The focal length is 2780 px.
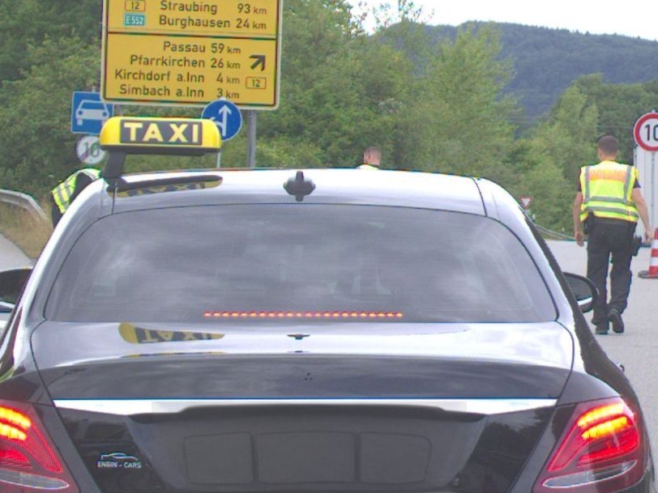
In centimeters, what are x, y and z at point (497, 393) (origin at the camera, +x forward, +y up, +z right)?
(629, -33, 38)

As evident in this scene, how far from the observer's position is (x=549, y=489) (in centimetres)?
640

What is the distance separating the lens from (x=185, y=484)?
6.28m

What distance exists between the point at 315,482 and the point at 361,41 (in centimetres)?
5825

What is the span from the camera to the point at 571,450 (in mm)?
6473

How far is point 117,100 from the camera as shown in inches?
2231

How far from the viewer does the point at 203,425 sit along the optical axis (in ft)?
20.8

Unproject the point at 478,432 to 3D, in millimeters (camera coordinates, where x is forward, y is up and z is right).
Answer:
(6311, -420, 339)

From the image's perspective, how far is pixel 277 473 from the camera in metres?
6.37

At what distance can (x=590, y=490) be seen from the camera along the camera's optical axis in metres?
6.40

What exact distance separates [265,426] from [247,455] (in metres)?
0.11

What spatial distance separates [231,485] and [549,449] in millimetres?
737

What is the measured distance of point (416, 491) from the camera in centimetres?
637

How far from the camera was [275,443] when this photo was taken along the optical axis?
6.37 meters

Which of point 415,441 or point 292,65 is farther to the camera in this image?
point 292,65

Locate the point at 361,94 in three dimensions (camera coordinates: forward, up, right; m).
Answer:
(60.99, 3.33, 0.69)

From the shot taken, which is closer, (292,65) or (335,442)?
(335,442)

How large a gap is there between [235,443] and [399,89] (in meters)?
57.5

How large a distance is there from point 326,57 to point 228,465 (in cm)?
5539

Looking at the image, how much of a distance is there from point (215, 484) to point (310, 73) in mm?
45754
